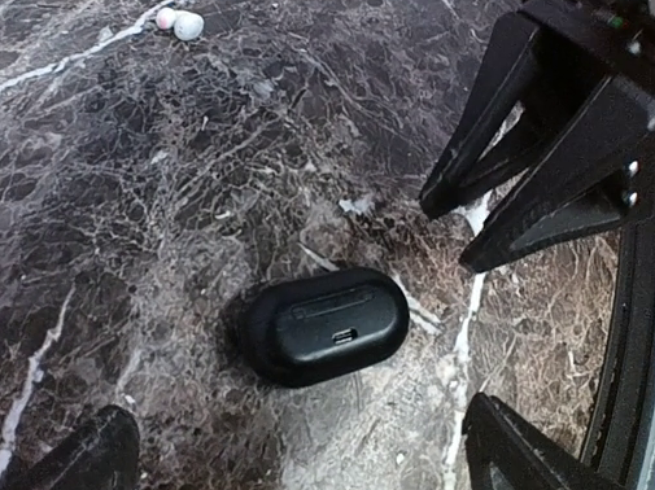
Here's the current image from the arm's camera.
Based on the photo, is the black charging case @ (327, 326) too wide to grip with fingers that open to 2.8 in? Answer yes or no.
no

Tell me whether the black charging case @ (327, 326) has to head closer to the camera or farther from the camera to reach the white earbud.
farther

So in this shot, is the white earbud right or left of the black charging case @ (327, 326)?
left

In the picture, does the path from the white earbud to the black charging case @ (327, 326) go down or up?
down

